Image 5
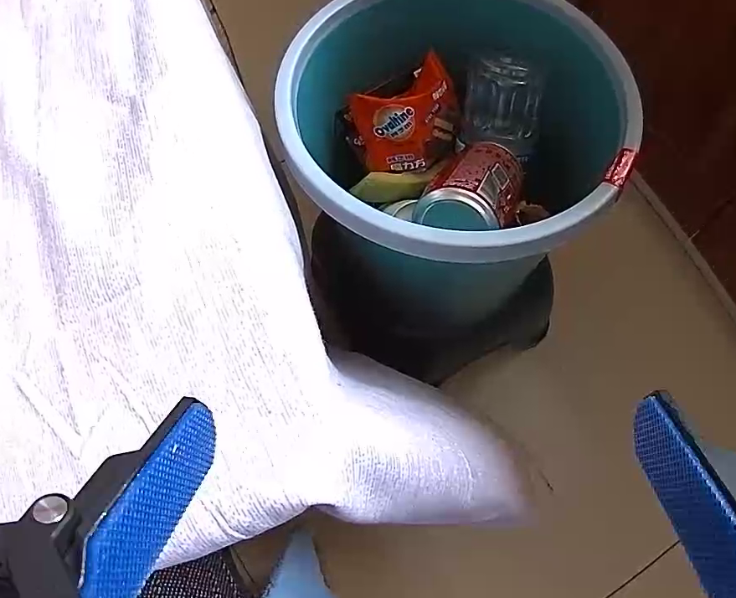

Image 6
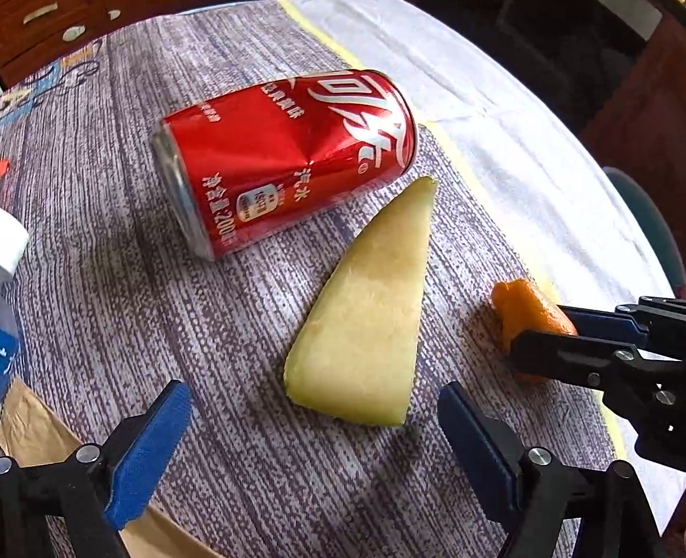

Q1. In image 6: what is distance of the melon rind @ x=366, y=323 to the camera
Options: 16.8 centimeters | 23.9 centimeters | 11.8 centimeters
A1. 11.8 centimeters

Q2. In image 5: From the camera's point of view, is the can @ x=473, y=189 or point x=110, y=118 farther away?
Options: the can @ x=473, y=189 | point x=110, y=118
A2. the can @ x=473, y=189

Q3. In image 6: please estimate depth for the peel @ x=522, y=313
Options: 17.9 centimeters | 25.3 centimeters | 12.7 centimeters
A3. 12.7 centimeters

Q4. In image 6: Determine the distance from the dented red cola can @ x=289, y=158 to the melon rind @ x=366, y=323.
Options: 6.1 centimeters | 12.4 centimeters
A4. 6.1 centimeters

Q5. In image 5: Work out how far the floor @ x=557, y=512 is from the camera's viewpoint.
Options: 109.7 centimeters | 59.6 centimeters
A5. 59.6 centimeters

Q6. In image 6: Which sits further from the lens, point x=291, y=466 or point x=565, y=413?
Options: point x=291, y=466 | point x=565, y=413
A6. point x=565, y=413

